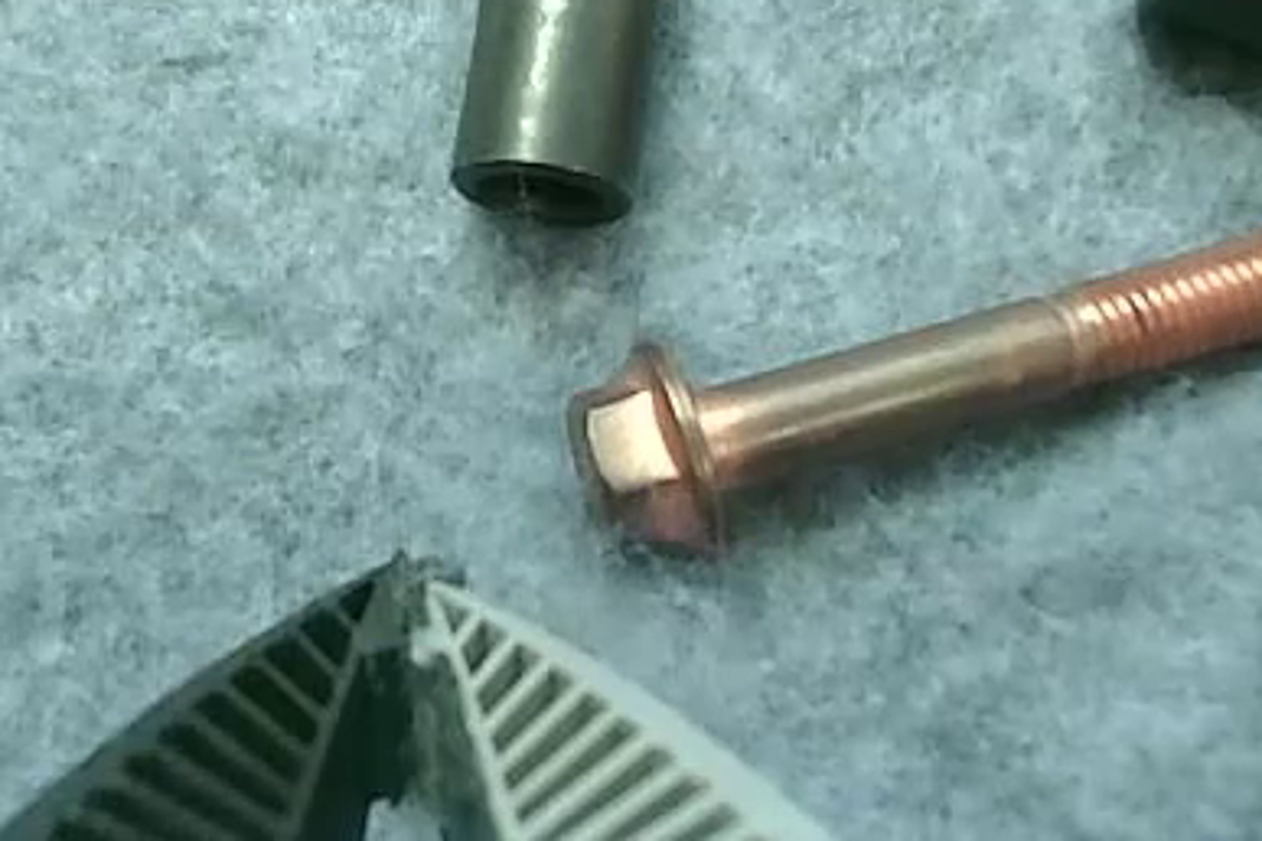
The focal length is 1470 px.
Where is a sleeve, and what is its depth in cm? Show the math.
Location: (562, 24)
Opposite edges: (480, 9), (654, 39)
Size in pixels = sqrt((654 - 480)^2 + (39 - 9)^2) = 177 px
True size: about 1.7 cm
Distance = focal length * true size / size in pixels = 1470 * 1.7 / 177 = 14.1 cm
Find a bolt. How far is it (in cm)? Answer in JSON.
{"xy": [953, 376], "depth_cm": 13.3}
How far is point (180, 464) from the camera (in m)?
0.14
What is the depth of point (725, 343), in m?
0.14
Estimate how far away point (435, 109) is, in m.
0.15
